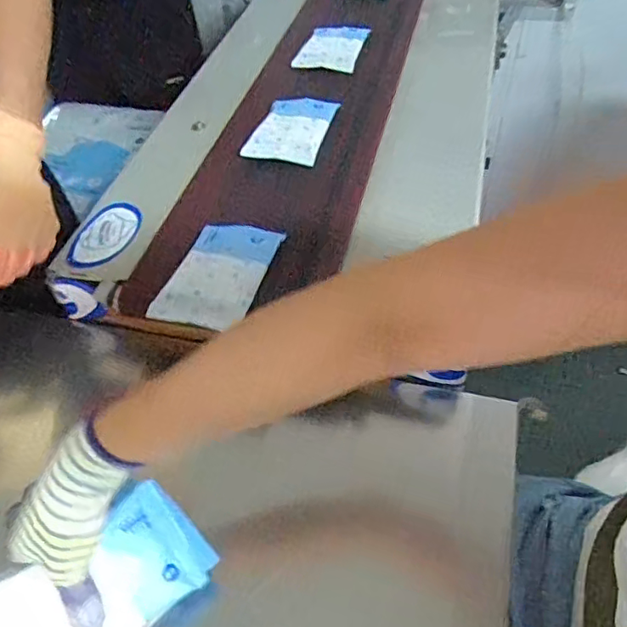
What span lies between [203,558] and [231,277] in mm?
238

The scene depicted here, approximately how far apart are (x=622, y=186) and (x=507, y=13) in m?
1.184

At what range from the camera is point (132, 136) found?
1112 millimetres

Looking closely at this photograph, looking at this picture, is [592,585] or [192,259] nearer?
[592,585]

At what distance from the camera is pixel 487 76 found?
135.6 cm

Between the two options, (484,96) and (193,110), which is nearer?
(193,110)

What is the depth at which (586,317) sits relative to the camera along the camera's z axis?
9.95 inches

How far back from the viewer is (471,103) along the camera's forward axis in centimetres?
144.7

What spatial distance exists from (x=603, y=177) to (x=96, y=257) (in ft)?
5.356

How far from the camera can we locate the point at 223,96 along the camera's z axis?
1176 millimetres

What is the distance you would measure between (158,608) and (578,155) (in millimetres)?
1674

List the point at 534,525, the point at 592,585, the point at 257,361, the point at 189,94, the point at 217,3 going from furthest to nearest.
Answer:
the point at 217,3
the point at 189,94
the point at 534,525
the point at 592,585
the point at 257,361

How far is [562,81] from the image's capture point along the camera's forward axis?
4.398ft

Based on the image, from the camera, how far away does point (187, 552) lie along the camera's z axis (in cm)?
41.8

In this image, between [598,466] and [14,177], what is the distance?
719 millimetres

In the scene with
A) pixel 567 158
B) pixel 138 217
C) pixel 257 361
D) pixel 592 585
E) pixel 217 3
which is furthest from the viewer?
pixel 567 158

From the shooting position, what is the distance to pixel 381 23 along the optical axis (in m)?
1.003

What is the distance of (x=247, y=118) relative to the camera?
3.525 feet

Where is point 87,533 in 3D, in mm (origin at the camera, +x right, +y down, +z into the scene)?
(-145, 141, 357)

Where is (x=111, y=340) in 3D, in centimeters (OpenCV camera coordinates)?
(-23.2, 3.1, 64.1)

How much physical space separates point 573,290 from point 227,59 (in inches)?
42.89

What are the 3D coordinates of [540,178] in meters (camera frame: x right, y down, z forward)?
(0.719, -0.426, 1.761)

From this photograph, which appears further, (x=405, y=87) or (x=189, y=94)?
(x=405, y=87)
